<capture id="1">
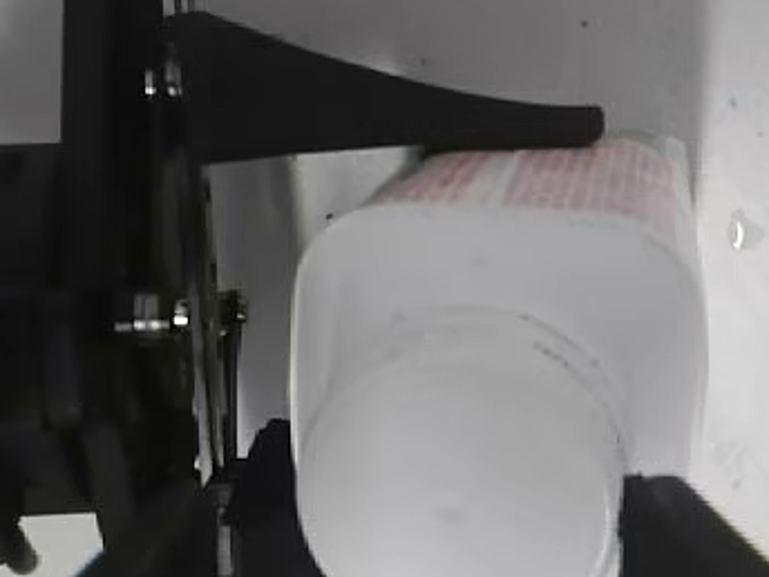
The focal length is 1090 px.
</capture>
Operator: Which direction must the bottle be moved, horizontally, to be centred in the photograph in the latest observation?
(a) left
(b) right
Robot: a
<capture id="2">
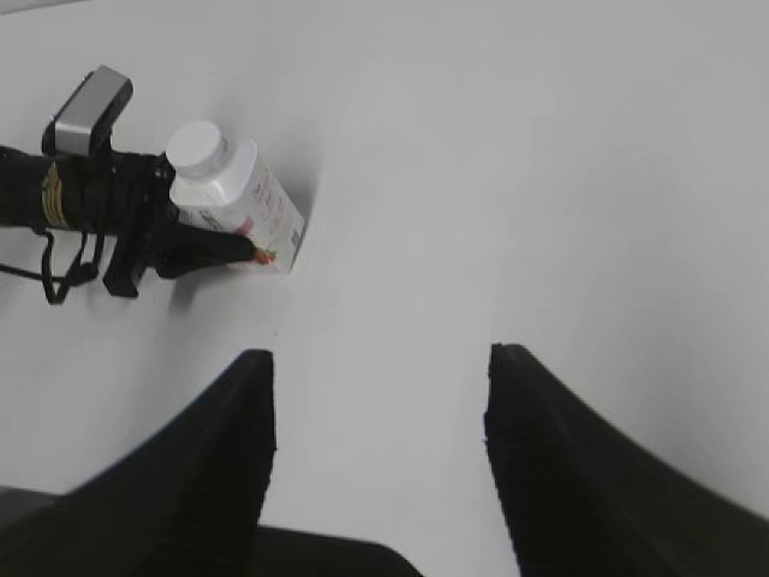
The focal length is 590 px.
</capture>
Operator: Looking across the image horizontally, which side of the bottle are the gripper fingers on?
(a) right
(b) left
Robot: a
